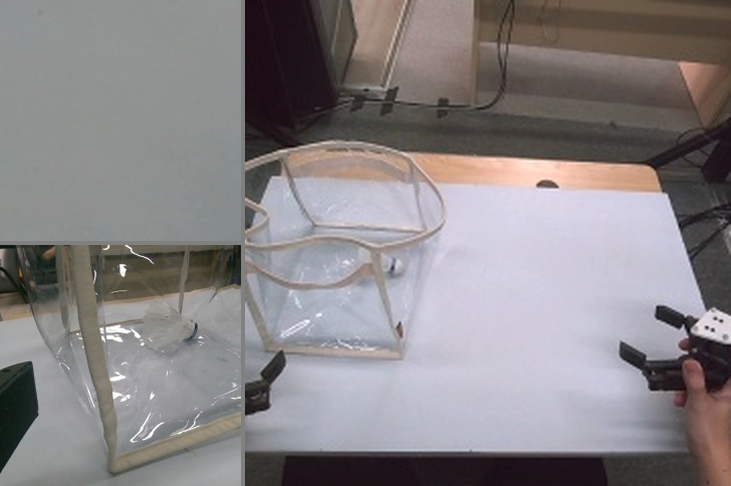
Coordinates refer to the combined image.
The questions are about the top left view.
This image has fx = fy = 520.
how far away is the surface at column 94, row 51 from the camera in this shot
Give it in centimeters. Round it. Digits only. 30
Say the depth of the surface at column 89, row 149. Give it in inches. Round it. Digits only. 10
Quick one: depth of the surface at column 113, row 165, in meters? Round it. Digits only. 0.23
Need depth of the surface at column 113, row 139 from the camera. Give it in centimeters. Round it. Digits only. 25
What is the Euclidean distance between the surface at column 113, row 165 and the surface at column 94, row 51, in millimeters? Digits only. 95
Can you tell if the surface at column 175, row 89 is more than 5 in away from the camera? Yes
